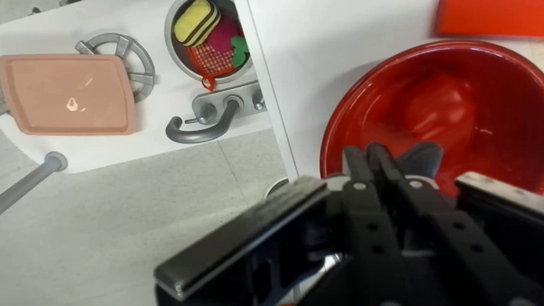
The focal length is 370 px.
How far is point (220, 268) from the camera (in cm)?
8.9
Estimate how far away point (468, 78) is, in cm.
24.8
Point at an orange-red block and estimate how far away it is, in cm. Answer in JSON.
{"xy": [513, 13], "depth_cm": 24.0}
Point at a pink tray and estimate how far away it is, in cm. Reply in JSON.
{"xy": [66, 93], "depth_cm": 64.4}
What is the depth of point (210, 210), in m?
1.28
